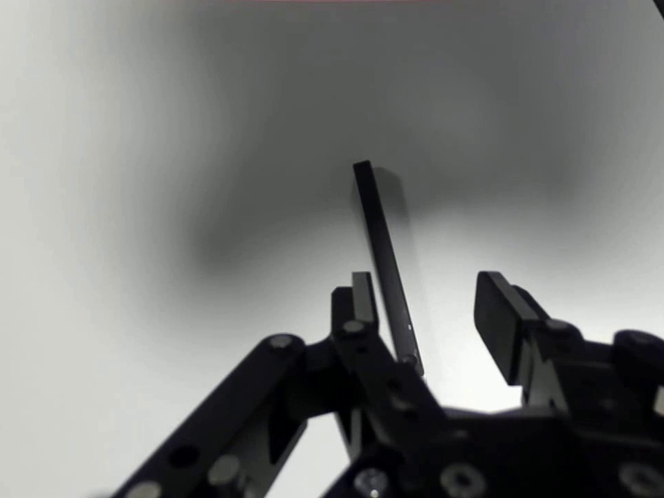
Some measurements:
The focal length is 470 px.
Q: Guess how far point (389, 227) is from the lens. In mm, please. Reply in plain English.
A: I'd estimate 244 mm.
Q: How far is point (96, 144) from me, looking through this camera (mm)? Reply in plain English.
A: Its depth is about 260 mm.
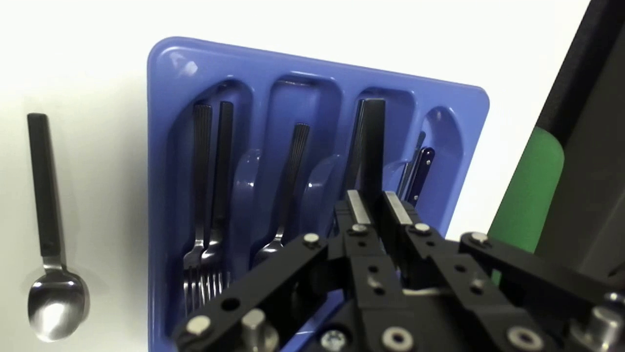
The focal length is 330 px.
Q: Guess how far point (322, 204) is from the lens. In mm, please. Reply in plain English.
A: I'd estimate 322 mm.
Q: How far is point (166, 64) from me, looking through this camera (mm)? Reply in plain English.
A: Its depth is about 209 mm.
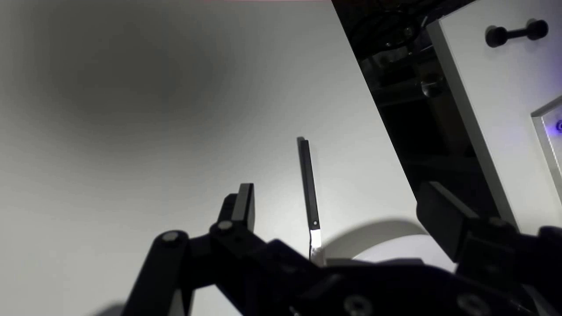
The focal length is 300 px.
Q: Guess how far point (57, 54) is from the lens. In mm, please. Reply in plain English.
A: I'd estimate 316 mm.
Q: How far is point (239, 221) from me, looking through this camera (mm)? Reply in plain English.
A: Its depth is about 119 mm.
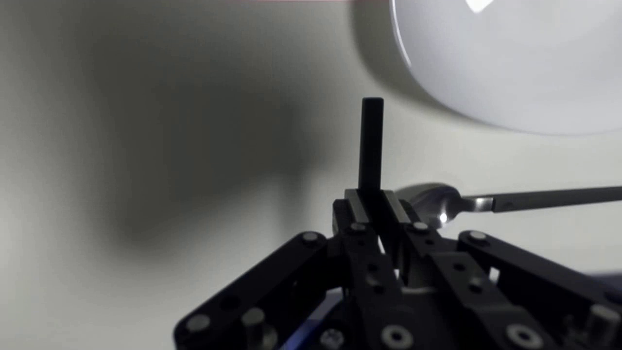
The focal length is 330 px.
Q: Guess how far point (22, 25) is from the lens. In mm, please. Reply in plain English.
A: I'd estimate 212 mm.
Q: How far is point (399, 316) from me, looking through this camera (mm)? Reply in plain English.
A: Its depth is about 76 mm.
